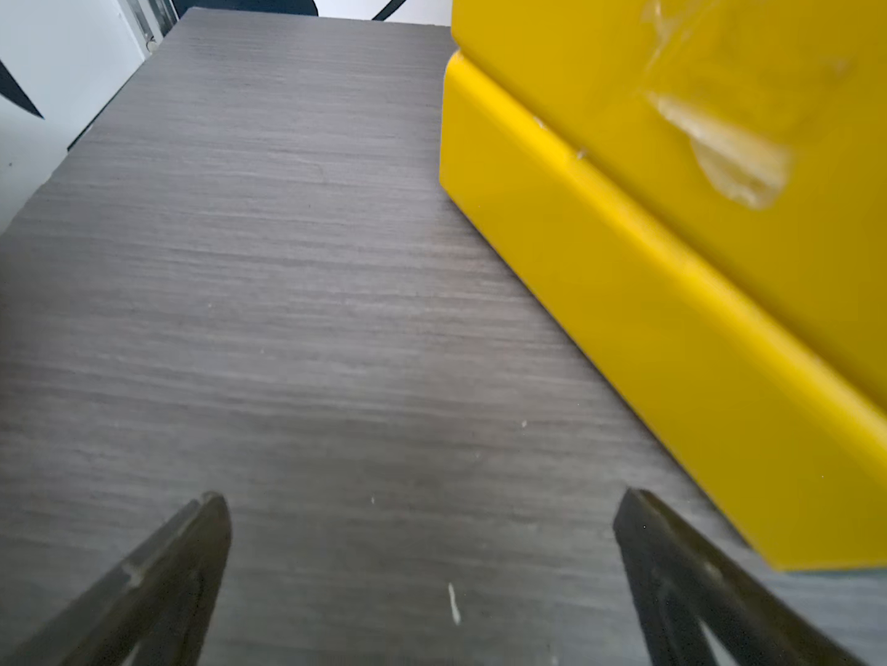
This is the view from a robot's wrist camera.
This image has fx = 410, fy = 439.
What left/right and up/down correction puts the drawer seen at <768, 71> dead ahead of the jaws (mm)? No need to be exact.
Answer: 75 to the right, 86 up
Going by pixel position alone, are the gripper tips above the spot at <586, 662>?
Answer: yes
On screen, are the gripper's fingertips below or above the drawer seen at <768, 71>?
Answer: below
